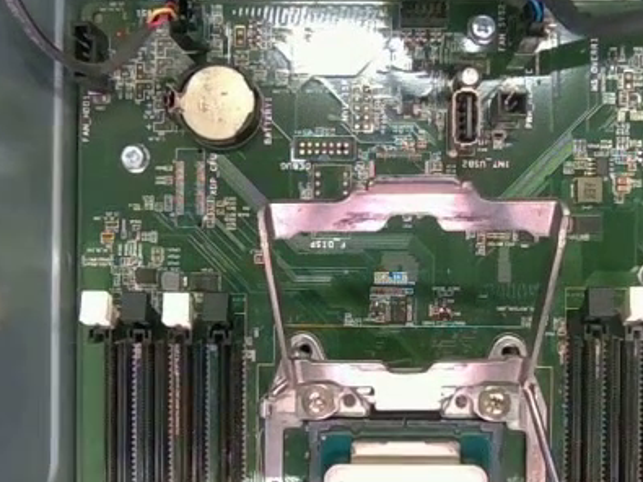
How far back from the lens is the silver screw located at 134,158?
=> 17.6 cm
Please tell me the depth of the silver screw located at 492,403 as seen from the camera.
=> 17.0 cm
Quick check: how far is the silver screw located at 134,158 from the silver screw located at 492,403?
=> 11.7 cm
